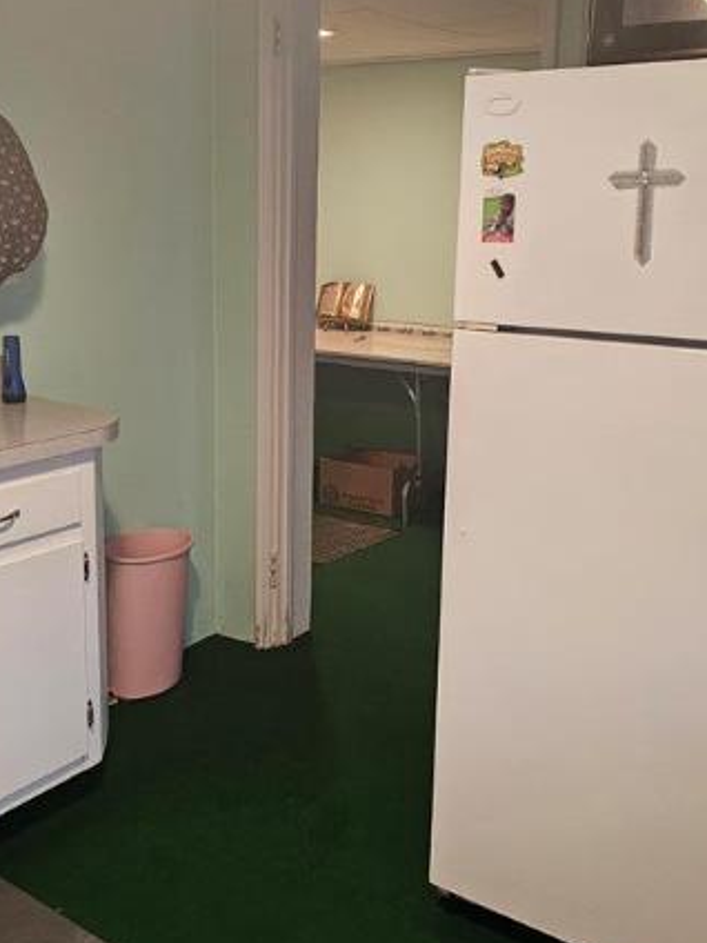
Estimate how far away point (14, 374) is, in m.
2.795
